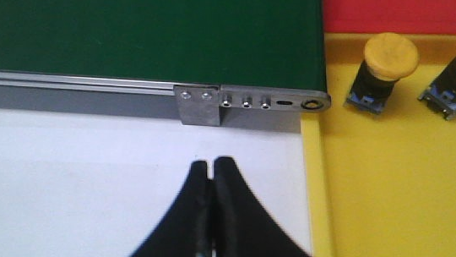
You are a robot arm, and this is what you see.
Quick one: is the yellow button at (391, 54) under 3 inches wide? Yes
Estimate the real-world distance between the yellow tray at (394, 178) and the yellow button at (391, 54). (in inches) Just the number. 4.1
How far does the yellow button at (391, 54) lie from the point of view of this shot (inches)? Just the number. 11.8
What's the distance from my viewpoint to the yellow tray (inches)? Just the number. 13.1
